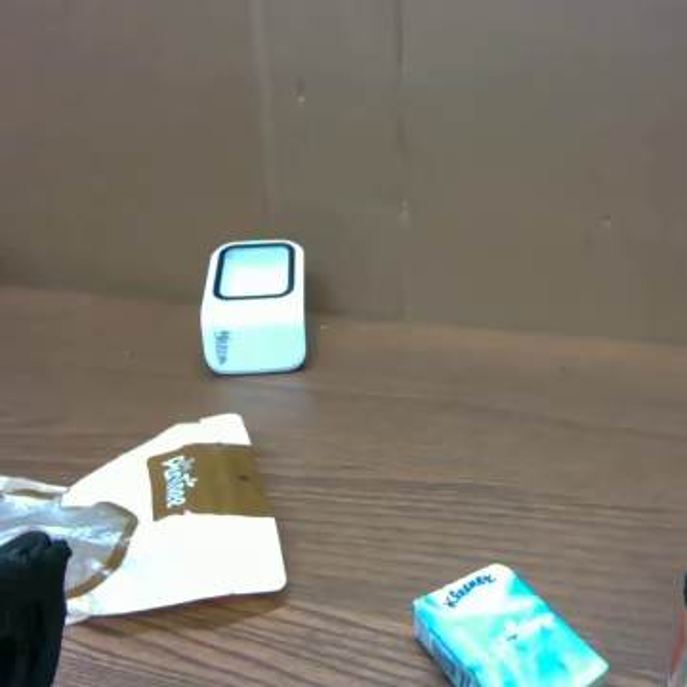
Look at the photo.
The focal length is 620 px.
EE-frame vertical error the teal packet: 0.156 m down
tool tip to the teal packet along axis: 0.117 m
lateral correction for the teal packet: Right
